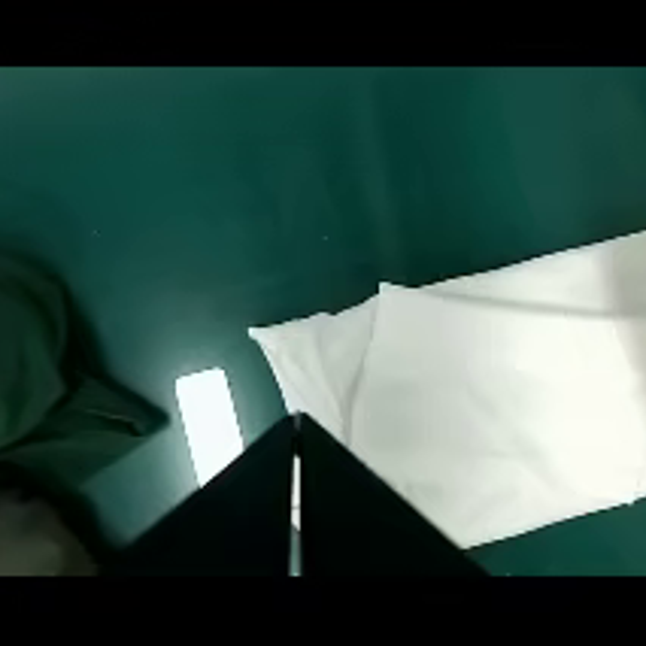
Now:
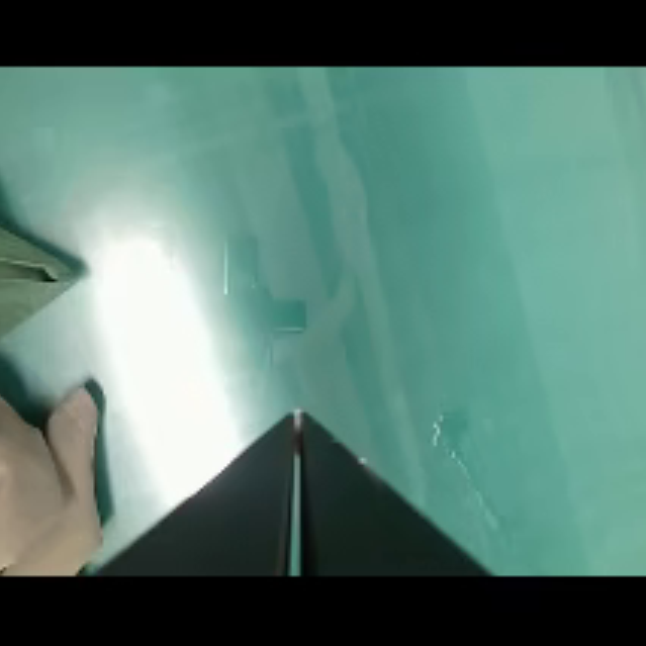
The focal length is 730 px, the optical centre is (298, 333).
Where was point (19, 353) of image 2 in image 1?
[100, 498]
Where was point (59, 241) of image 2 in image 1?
[146, 392]
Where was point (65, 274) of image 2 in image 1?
[146, 425]
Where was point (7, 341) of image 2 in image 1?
[90, 484]
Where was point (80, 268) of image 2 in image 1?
[163, 419]
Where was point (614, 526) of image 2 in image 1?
out of view
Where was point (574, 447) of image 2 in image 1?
out of view
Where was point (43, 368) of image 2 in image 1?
[121, 514]
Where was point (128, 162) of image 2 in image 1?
[215, 322]
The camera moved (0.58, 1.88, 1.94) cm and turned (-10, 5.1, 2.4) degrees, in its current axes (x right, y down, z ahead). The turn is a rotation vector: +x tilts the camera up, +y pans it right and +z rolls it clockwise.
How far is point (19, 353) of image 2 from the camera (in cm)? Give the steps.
Same point in image 1: (100, 498)
Lens distortion: small
With the camera's turn undone = (100, 498) rotated by (10, -5.1, -2.4) degrees = (39, 380)
Shift in y = 380 - 353 = 27 px
Pixels from centre = 380 - 333 = 47 px
Depth = (focal length * move down - pixels from centre * move ahead) / shift = (730 * 1.88 - 47 * 1.94) / 27 = (1372.4 - 91.18) / 27 = 1281.22 / 27 = 47.5 cm
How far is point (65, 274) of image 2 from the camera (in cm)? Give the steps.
Same point in image 1: (146, 425)
Lens distortion: small
With the camera's turn undone = (146, 425) rotated by (10, -5.1, -2.4) degrees = (79, 305)
Shift in y = 305 - 274 = 31 px
Pixels from centre = 305 - 333 = -28 px
Depth = (focal length * move down - pixels from centre * move ahead) / shift = (730 * 1.88 - (-28) * 1.94) / 31 = (1372.4 - (-54.32)) / 31 = 1426.72 / 31 = 46.0 cm
